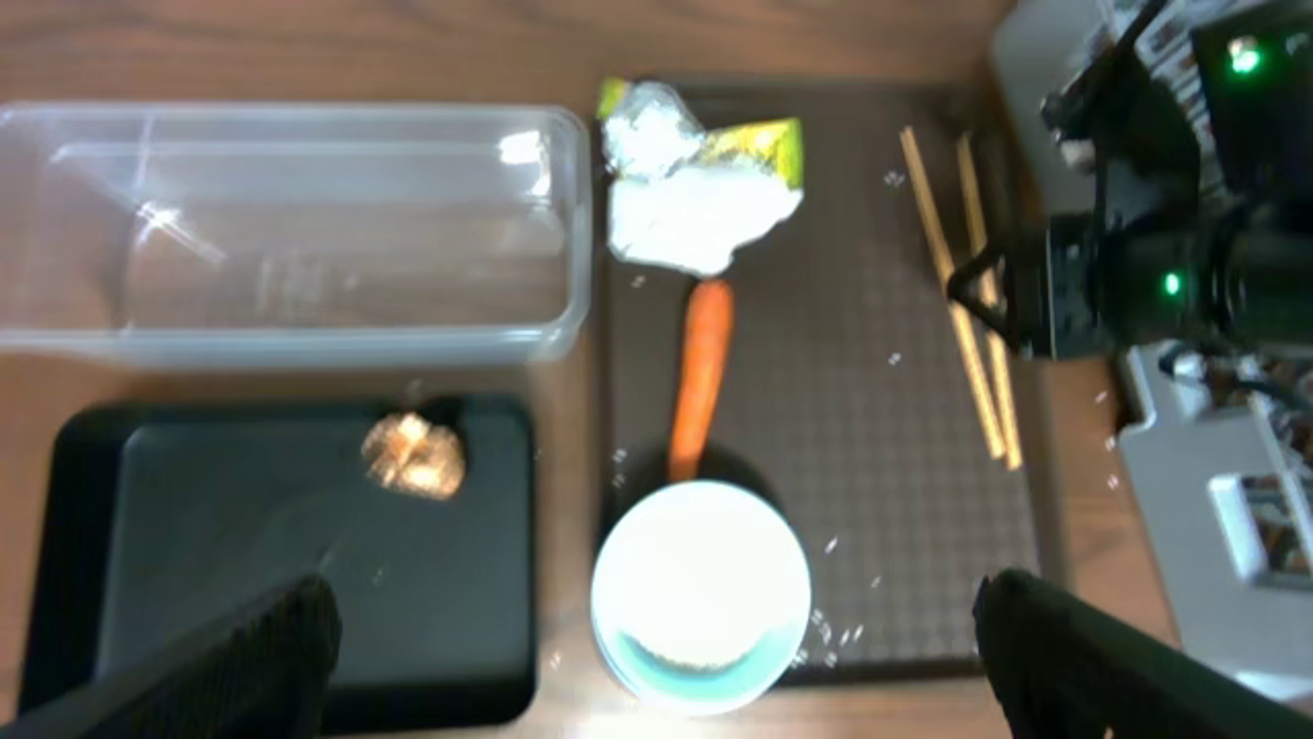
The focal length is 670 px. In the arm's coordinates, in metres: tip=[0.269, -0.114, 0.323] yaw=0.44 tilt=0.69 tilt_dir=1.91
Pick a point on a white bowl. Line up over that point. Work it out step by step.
White bowl: at (700, 575)
Where the gripper would land: (616, 545)
Error right in the image ≈ 0.051 m
Error up in the image ≈ -0.018 m
Image right, in the arm's axes = (cos(yaw), sin(yaw)) = (cos(0.44), sin(0.44)) = (0.905, 0.426)
Image up, in the arm's axes = (-sin(yaw), cos(yaw)) = (-0.426, 0.905)
Move = error right × image right + error up × image up = 0.051 × (0.905, 0.426) + (-0.018) × (-0.426, 0.905) = (0.054, 0.005) m
Target = tip + move = (0.269, -0.114) + (0.054, 0.005) = (0.323, -0.109) m
Distance to move = √(0.054² + 0.005²) = 0.054 m
Lined up before moving (within 0.02 m)? 0.054 ≥ 0.02, so no
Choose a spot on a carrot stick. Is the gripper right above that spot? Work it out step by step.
Carrot stick: at (708, 325)
Where the gripper would land: (616, 545)
Error right in the image ≈ 0.055 m
Error up in the image ≈ 0.134 m
Image right, in the arm's axes = (cos(yaw), sin(yaw)) = (cos(0.44), sin(0.44)) = (0.905, 0.426)
Image up, in the arm's axes = (-sin(yaw), cos(yaw)) = (-0.426, 0.905)
Move = error right × image right + error up × image up = 0.055 × (0.905, 0.426) + 0.134 × (-0.426, 0.905) = (-0.007, 0.145) m
Target = tip + move = (0.269, -0.114) + (-0.007, 0.145) = (0.262, 0.031) m
Distance to move = √((-0.007)² + 0.145²) = 0.145 m
Lined up (within 0.02 m)? 0.145 ≥ 0.02, so no
